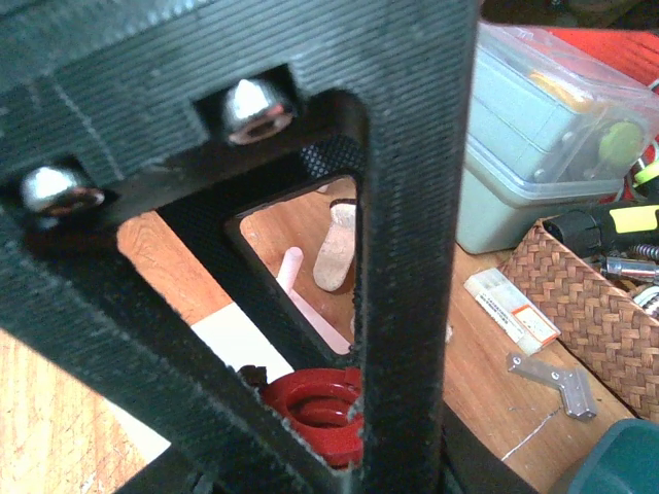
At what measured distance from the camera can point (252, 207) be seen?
0.101m

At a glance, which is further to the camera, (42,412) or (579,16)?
(42,412)

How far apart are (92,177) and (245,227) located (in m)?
0.377

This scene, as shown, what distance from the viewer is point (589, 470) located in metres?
0.247

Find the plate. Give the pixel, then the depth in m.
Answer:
(232, 350), 0.295 m

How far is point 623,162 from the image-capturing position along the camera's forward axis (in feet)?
1.500

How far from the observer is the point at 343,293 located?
384 millimetres

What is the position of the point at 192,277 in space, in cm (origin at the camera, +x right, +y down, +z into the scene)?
(-11.6, 2.8, 34.6)

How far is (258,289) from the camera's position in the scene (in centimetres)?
10.3

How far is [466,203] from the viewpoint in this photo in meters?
0.465

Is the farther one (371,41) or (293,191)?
(293,191)

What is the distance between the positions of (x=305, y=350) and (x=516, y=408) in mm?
319

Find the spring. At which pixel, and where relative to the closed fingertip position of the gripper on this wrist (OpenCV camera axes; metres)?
(312,411), offset (-0.004, 0.004, -0.008)

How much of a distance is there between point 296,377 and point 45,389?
240 millimetres

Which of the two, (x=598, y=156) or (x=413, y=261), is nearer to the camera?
(x=413, y=261)

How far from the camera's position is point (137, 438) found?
24.3 centimetres

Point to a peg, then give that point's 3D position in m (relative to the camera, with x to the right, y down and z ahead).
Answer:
[293,270], at (-0.025, 0.019, 0.306)

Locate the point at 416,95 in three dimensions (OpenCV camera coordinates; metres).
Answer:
(0.008, -0.014, 0.037)

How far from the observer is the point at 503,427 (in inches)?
12.97

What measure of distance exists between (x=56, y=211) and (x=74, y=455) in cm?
25.5
